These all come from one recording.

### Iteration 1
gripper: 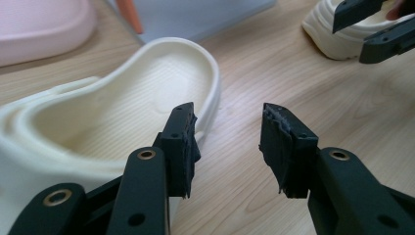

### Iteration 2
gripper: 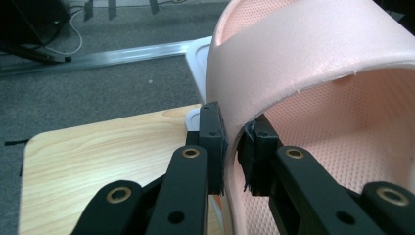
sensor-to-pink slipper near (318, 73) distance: 76 millimetres
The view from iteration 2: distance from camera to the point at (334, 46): 78 millimetres
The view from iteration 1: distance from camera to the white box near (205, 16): 280 millimetres
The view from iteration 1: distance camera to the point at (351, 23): 182 millimetres
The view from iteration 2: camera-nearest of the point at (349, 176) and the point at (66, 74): The point at (349, 176)
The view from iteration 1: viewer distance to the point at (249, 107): 237 millimetres
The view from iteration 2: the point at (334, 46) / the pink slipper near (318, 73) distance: 13 millimetres
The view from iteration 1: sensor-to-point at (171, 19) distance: 264 millimetres
